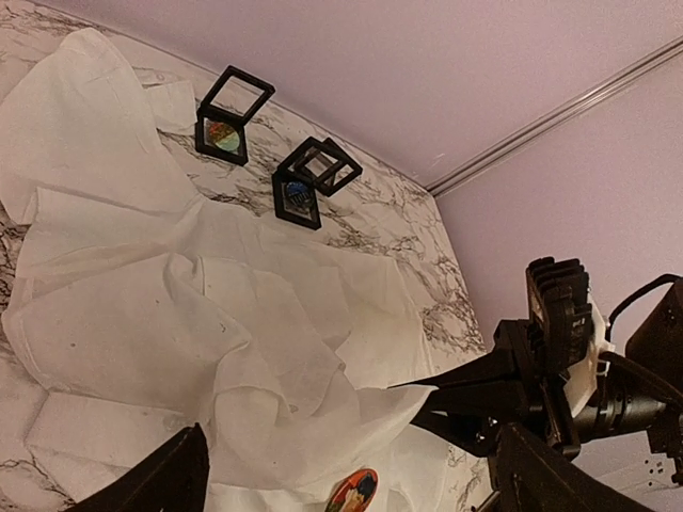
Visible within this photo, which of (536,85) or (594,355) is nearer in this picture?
(594,355)

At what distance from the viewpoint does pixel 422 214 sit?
79.7 centimetres

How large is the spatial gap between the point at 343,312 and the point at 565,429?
31.4 centimetres

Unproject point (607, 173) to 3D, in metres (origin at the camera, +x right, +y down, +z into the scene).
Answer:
(0.591, -0.204, 0.658)

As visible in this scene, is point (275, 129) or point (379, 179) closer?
point (275, 129)

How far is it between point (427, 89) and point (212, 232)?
1.679ft

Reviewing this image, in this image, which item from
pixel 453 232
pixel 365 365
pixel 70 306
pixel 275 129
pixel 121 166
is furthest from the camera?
pixel 453 232

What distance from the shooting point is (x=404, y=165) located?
2.746 feet

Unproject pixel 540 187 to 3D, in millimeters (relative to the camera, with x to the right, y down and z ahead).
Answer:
(462, -182, 771)

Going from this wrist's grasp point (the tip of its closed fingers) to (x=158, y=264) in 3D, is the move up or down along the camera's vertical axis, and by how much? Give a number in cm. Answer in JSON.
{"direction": "up", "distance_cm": 5.2}

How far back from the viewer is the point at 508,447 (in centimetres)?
8.5

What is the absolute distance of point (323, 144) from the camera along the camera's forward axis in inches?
17.24

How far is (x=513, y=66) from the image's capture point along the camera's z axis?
0.59 metres

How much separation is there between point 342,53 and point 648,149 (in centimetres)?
69.9

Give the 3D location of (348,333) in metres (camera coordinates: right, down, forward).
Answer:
(0.000, 0.085, 0.431)

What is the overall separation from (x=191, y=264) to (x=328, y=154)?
24.2 cm

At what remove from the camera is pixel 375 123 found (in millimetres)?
683

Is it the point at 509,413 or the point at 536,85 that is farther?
the point at 536,85

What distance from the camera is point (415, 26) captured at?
19.21 inches

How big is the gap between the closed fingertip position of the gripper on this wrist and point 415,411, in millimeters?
102

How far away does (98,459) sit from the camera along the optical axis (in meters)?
0.17

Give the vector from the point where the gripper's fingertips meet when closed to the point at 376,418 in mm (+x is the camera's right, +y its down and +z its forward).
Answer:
(14, 29, 85)

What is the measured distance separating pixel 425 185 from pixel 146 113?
2.492ft

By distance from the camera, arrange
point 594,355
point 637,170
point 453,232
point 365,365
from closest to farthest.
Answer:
point 594,355, point 365,365, point 637,170, point 453,232

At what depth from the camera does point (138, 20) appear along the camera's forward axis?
1.187 feet

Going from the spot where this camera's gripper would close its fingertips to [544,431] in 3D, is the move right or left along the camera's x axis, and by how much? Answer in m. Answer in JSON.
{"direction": "right", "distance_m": 0.108}

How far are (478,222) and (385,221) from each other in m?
0.34
